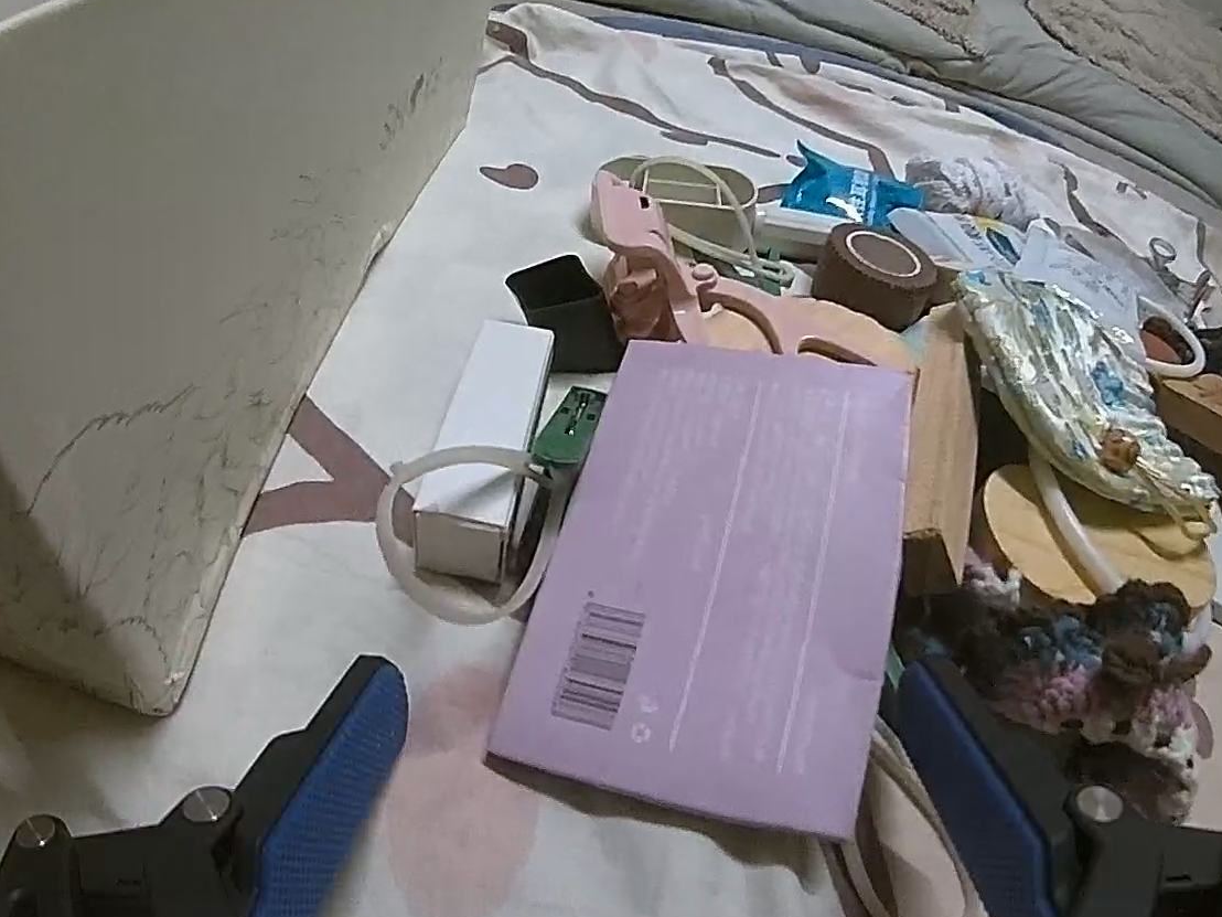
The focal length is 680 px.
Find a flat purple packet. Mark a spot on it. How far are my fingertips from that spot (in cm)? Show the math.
Where the fingertips would meet: pixel (643, 659), depth ≈ 13.1 cm
Flat purple packet: pixel (717, 541), depth ≈ 12.3 cm
Forward = object depth - fingertip depth = 12.3 - 13.1 = -0.8 cm
Right of the fingertips ≈ 1.3 cm
Down from the fingertips ≈ -2.4 cm
Total distance = √(forward² + right² + down²) = √((-0.8)² + 1.3² + (-2.4)²) = 2.8 cm
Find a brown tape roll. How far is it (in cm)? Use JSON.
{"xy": [878, 269], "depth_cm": 21.6}
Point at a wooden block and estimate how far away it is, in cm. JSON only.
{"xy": [941, 443], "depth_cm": 14.2}
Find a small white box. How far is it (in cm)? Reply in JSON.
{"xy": [488, 430], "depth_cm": 13.9}
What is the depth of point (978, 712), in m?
0.089
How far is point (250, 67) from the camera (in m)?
0.077
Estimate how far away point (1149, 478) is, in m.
0.144
